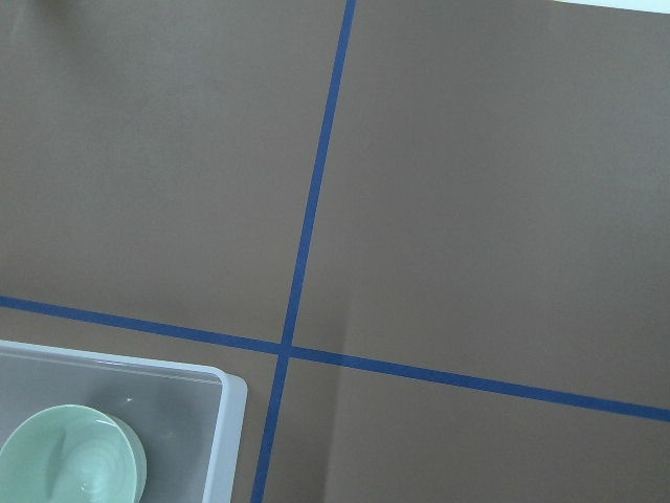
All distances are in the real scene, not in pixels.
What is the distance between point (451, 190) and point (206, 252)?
9.49 inches

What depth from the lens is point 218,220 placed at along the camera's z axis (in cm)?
47.0

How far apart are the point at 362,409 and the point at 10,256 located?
1.203ft

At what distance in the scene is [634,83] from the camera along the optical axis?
48.3 centimetres

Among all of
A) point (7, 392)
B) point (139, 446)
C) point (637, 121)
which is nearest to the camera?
point (139, 446)

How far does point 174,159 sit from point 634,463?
0.497m

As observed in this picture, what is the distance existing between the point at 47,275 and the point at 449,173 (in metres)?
0.398

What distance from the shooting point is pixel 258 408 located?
1.405 feet

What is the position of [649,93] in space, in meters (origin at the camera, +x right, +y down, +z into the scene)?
(0.311, -0.159, 0.479)

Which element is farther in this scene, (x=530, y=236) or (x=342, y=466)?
(x=530, y=236)

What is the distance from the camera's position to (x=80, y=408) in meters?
0.394

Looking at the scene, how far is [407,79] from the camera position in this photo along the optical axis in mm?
495

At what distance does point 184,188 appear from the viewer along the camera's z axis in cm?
47.9

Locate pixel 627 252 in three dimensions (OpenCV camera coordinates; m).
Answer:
(0.267, -0.002, 0.444)

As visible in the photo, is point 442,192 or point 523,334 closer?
point 523,334

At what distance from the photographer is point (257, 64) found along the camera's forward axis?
1.664ft

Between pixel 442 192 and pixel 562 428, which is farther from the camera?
pixel 442 192

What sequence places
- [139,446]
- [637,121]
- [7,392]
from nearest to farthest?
[139,446]
[7,392]
[637,121]

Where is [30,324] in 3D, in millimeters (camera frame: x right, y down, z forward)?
(-285, 65, 455)

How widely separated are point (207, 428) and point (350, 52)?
1.281ft

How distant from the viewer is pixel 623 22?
0.499 meters

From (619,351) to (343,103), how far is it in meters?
0.344

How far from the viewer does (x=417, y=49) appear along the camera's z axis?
1.649 feet
